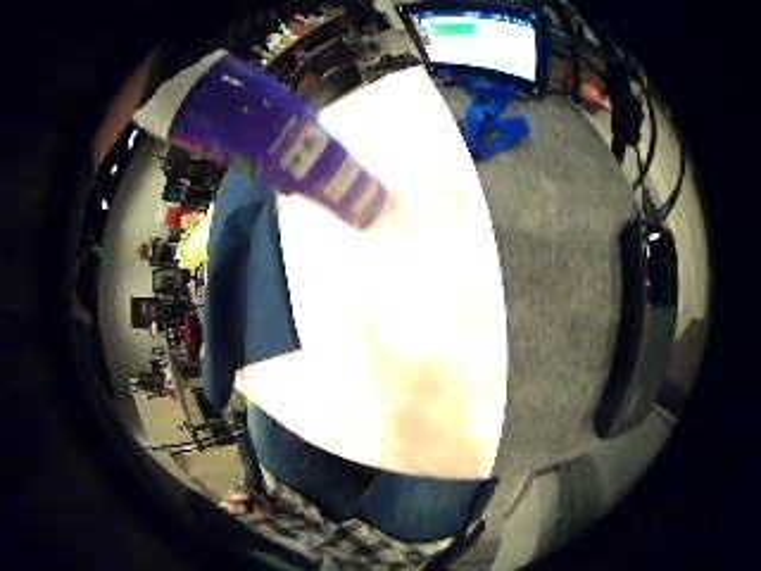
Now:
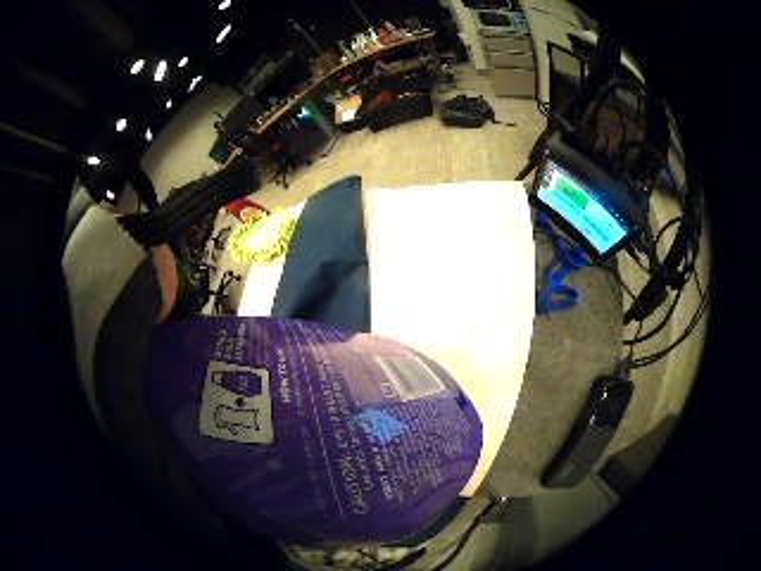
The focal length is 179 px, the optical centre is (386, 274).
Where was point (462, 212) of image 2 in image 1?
[356, 109]
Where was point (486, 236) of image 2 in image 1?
[383, 113]
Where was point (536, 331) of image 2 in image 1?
[490, 180]
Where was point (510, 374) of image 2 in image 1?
[472, 252]
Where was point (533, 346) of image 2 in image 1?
[494, 201]
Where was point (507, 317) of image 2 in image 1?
[433, 173]
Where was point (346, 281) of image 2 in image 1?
[255, 227]
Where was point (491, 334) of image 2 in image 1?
[417, 203]
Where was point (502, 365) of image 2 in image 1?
[453, 240]
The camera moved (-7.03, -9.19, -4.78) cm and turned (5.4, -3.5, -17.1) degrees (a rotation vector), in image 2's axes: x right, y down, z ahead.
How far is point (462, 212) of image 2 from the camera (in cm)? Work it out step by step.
Match in image 1: (356, 109)
Lens distortion: too large to triangulate
Estimated depth: about 22.0 cm
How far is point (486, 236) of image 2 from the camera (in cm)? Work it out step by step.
Match in image 1: (383, 113)
Lens distortion: too large to triangulate
Estimated depth: about 19.7 cm
